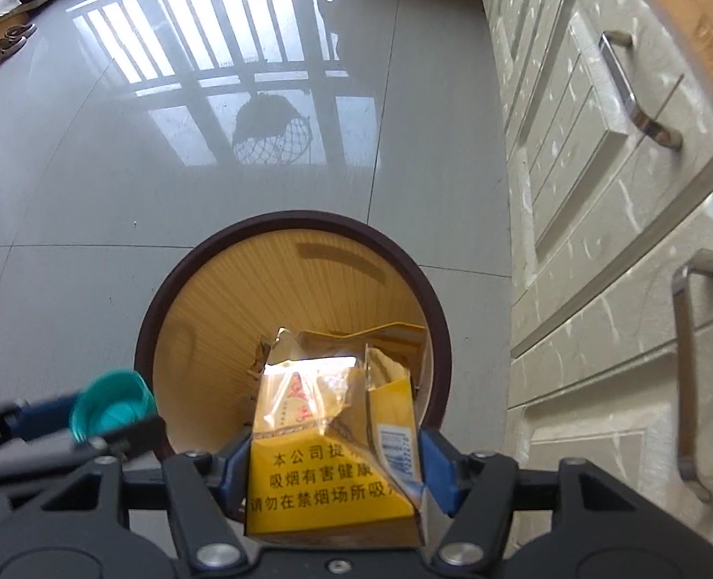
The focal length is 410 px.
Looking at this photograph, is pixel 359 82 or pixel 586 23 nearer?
pixel 586 23

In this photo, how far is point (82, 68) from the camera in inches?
37.25

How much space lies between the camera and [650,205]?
0.625ft

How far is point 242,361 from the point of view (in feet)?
1.58

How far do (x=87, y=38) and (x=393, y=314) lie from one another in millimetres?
1484

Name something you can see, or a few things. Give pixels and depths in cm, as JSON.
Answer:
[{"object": "bin", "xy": [293, 292], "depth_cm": 44.9}]

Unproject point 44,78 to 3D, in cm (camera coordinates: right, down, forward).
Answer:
(-103.9, -75.9, 97.5)

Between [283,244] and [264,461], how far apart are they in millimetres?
276

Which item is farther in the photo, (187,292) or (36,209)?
(36,209)

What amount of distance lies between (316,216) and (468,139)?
470 mm

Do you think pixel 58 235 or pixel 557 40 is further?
pixel 58 235

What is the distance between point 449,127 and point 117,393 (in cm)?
68.7

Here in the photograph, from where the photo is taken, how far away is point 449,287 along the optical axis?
58.4 centimetres

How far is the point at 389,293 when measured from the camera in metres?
0.37

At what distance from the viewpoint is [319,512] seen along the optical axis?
98mm

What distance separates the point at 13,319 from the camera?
63.2 cm

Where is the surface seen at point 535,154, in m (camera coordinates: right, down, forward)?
(0.207, -0.161, 0.434)

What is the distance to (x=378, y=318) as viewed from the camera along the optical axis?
1.475 feet
